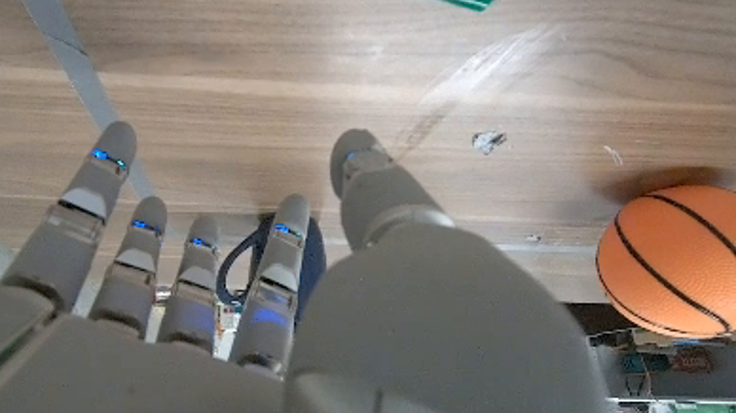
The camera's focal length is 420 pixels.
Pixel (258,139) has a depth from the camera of 300 mm.
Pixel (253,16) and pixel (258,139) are 104 mm apart.
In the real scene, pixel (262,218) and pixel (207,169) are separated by 110 mm, point to point.
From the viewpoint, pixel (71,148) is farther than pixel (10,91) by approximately 60 mm.
